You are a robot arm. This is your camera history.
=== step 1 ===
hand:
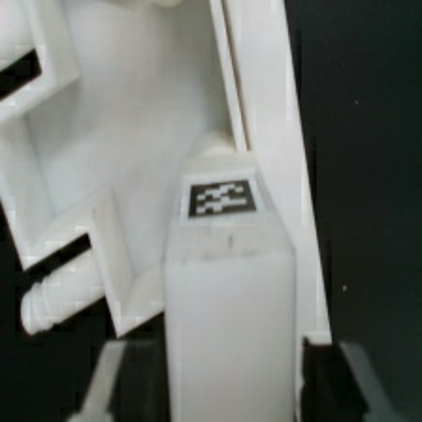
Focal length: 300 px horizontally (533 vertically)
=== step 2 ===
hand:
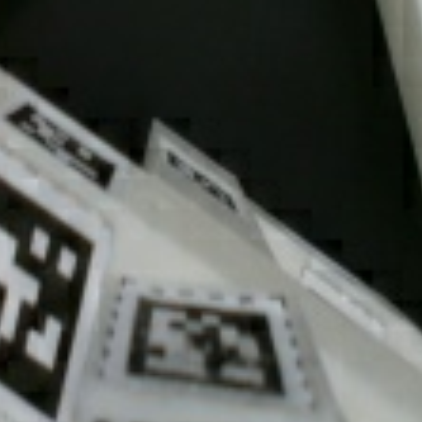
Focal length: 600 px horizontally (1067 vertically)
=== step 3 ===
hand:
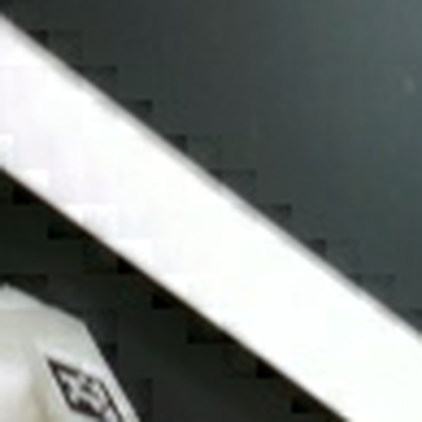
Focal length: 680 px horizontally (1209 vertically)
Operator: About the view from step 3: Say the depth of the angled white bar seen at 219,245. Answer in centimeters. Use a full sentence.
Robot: The camera's distance to the angled white bar seen at 219,245 comes out to 20 cm.
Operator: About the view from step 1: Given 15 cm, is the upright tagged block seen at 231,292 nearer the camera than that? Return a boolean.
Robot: true
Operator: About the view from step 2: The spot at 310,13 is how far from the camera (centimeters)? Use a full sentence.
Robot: The camera is separated from the spot at 310,13 by 20 cm.
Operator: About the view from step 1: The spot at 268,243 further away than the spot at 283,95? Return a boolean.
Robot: false
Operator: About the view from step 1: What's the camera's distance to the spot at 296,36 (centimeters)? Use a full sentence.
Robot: In camera coordinates, the spot at 296,36 has a depth of 15 cm.
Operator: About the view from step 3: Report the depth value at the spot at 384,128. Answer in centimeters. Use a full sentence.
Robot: The camera is separated from the spot at 384,128 by 24 cm.
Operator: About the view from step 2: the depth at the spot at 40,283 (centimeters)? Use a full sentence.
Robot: The spot at 40,283 has a depth from the camera of 10 cm.
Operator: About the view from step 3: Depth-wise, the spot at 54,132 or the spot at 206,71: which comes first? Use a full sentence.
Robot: The spot at 54,132 and the spot at 206,71 differ in depth, and the closer of them is the spot at 54,132.
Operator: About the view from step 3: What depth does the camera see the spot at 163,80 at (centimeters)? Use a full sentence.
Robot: The range from the camera to the spot at 163,80 is 22 cm.
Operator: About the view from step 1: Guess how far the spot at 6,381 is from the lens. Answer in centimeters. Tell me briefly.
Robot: The depth at the spot at 6,381 is 17 cm.
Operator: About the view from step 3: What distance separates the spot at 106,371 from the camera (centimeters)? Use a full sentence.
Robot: From the lens, the spot at 106,371 is about 20 cm away.
